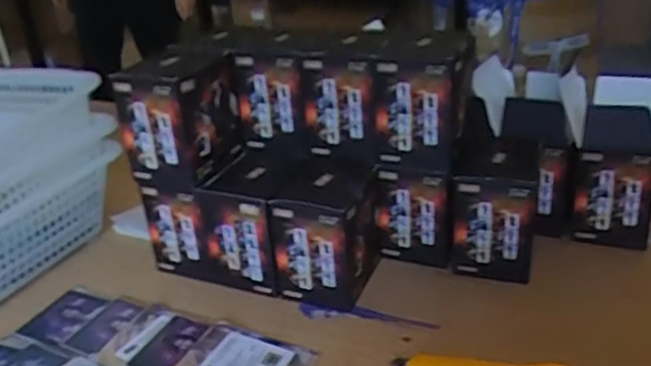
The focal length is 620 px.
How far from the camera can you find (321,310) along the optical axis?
1.869ft

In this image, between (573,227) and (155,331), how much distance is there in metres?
0.416

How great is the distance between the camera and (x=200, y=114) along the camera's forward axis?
0.566m

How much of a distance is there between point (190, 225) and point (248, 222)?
70mm

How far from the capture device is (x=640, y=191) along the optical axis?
58.6 cm

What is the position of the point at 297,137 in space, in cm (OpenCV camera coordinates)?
(-2.8, -4.4, 61.3)

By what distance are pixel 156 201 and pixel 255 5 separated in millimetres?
2269

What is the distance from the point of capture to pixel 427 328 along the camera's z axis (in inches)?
21.26

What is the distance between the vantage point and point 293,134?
0.613 meters

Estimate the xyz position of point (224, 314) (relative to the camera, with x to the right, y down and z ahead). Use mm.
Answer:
(-92, 119, 567)

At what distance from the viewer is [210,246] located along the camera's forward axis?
0.599 meters

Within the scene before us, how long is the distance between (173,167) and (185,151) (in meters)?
0.023

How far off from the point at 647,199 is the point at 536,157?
4.31 inches

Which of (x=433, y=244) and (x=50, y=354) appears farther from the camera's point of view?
(x=433, y=244)

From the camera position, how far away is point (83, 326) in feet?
1.866

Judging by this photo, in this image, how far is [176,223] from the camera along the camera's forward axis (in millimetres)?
603

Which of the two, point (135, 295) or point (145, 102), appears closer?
point (145, 102)

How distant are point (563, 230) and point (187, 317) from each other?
0.379 meters

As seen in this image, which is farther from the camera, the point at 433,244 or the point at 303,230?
the point at 433,244

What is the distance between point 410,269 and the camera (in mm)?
627

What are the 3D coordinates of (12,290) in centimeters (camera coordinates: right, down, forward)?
(-30.5, 10.5, 61.0)
